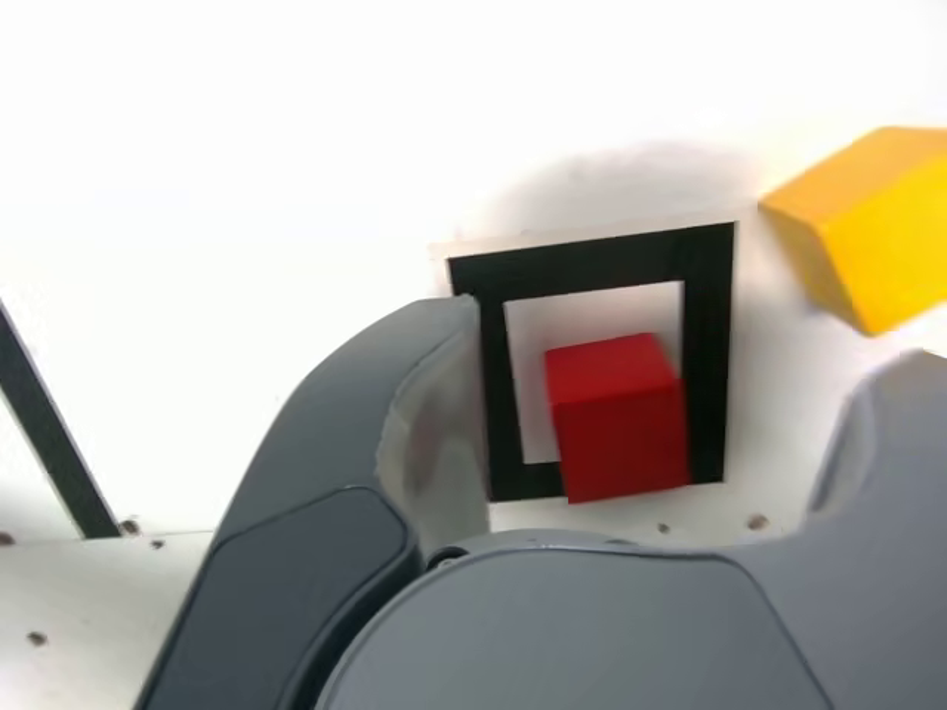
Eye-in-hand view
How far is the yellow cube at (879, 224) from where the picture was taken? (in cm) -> 14.8
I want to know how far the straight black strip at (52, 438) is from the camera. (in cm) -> 24.1
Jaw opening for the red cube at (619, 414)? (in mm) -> 40
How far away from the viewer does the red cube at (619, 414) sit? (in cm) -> 17.7
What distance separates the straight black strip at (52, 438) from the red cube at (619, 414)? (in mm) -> 232
